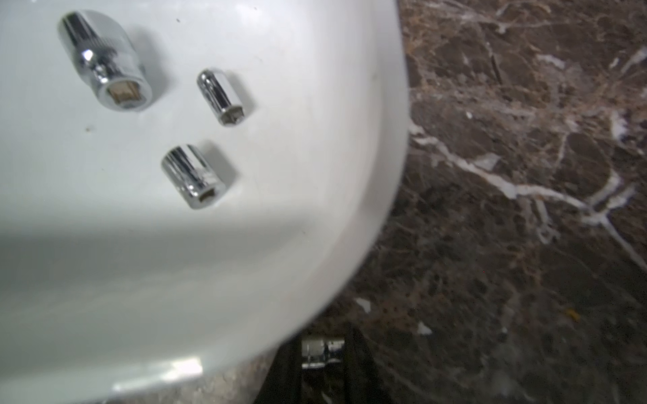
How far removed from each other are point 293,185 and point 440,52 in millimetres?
105

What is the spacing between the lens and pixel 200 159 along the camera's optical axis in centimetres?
10.2

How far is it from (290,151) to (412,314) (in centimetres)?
9.0

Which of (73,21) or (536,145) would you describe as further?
(536,145)

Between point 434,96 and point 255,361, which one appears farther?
point 434,96

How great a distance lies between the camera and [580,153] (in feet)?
0.387

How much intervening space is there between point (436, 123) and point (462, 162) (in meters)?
0.023

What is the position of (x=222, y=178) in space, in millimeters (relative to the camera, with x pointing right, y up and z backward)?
(-45, 12, -105)

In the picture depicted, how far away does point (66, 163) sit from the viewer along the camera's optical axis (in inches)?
4.12

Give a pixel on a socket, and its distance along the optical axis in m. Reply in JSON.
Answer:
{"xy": [320, 350], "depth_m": 0.101}

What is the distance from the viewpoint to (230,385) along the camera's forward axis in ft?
0.322

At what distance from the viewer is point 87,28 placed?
0.093m

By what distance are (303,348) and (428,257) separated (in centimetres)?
6.9

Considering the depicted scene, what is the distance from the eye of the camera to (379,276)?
10.6cm

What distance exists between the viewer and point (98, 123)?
4.22 inches

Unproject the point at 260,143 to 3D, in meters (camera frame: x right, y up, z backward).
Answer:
(-0.028, 0.028, -0.107)

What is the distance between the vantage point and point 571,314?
0.350 ft
